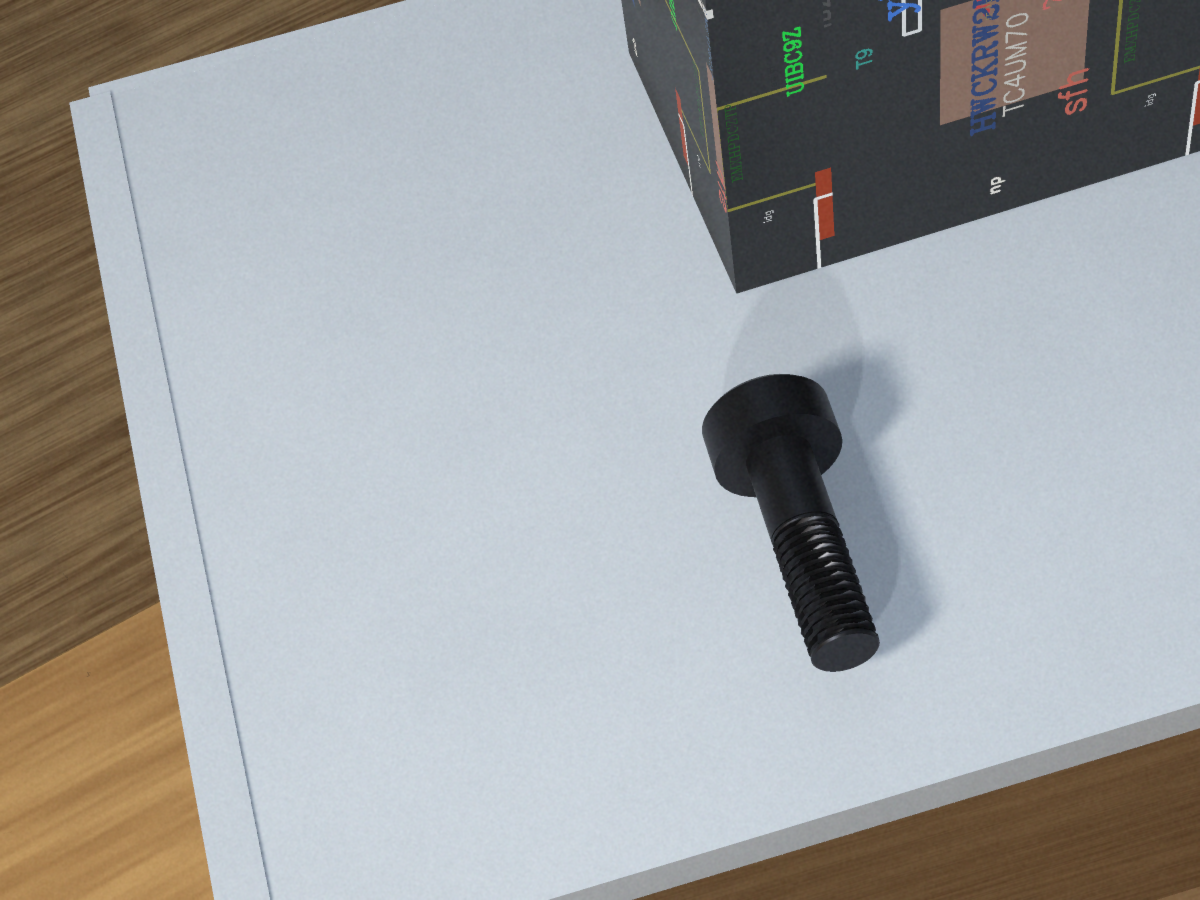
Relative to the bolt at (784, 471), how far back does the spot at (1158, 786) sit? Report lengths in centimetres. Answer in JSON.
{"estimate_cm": 8.6}
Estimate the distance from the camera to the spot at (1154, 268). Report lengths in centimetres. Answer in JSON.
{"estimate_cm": 42.2}
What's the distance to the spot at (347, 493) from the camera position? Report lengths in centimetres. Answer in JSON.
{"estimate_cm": 41.4}
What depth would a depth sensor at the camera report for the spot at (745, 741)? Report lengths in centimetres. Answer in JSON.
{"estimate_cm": 37.5}
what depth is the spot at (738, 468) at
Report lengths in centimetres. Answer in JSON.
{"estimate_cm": 39.4}
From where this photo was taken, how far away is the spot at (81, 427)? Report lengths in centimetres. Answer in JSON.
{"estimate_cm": 201.3}
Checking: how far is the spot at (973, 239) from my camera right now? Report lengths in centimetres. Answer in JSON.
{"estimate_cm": 43.1}
